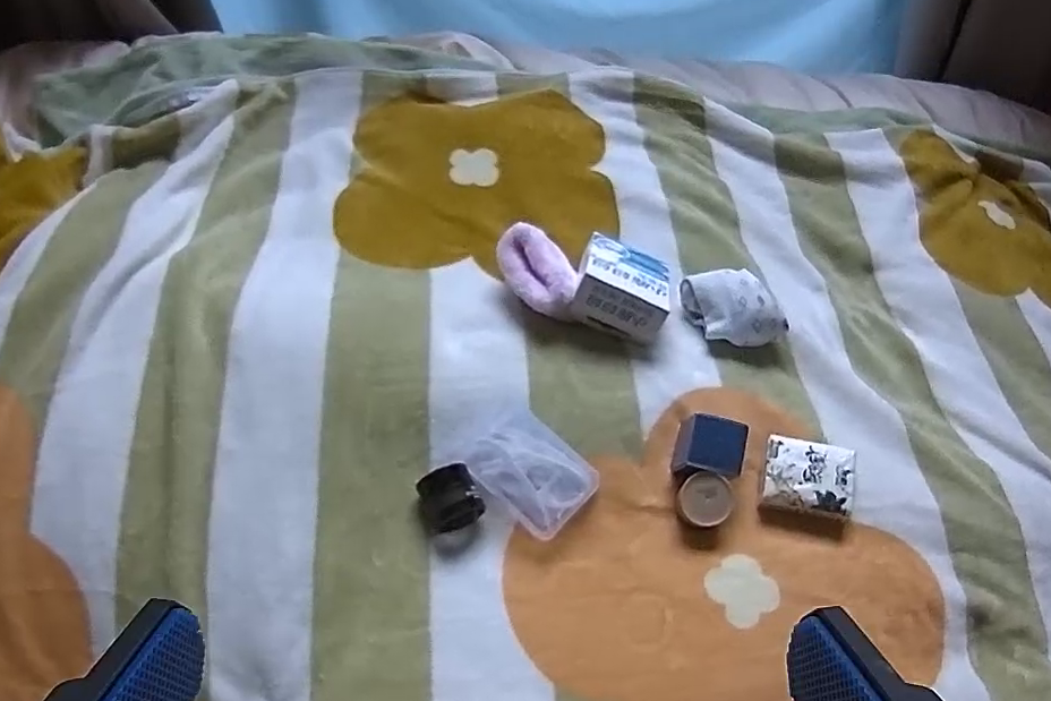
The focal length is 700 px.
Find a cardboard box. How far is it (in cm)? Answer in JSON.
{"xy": [625, 288], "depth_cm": 46.9}
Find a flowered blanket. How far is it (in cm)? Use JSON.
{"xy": [186, 353], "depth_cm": 44.5}
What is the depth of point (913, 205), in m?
0.596
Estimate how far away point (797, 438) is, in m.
0.455
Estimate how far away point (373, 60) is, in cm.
67.8
